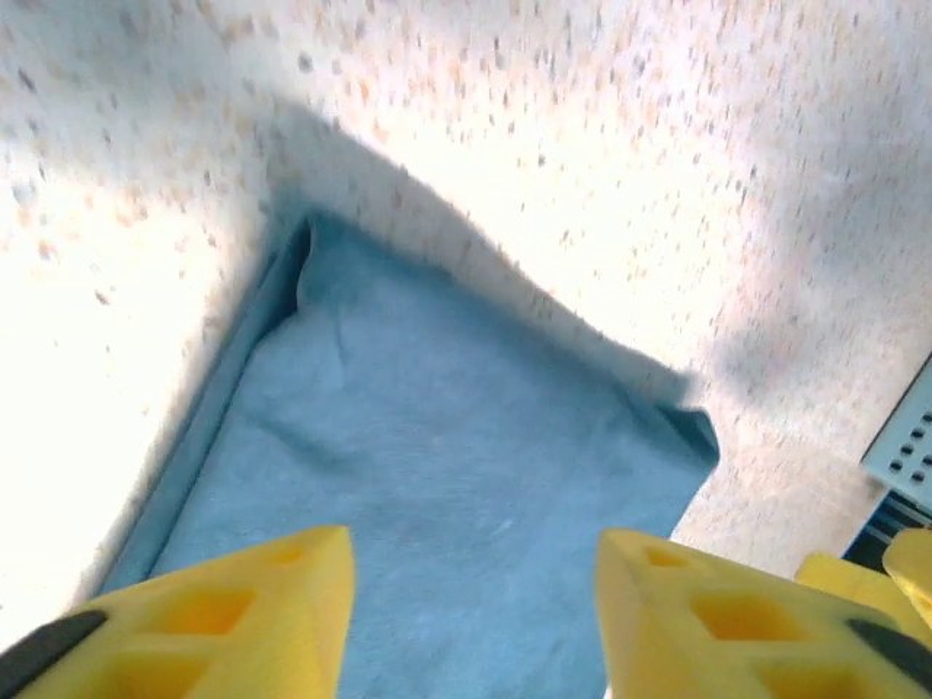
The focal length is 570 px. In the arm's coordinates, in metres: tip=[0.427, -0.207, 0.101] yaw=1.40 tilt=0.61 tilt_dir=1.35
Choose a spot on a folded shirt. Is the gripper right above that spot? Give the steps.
Folded shirt: at (437, 465)
Spot straight below the gripper: (323, 382)
Offset right in the picture: about 0.030 m
Offset up in the picture: about -0.039 m
Picture right, in the arm's axes = (cos(yaw), sin(yaw)) = (cos(1.40), sin(1.40)) = (0.170, 0.985)
Picture up, in the arm's axes = (-sin(yaw), cos(yaw)) = (-0.985, 0.170)
Move = offset right * picture right + offset up * picture up = 0.030 * (0.170, 0.985) + (-0.039) * (-0.985, 0.170) = (0.044, 0.023) m
Goal = tip + move = (0.427, -0.207) + (0.044, 0.023) = (0.471, -0.184) m
Distance to move = sqrt(0.044^2 + 0.023^2) = 0.050 m
Lined up (within 0.02 m)? 0.050 >= 0.02, so no
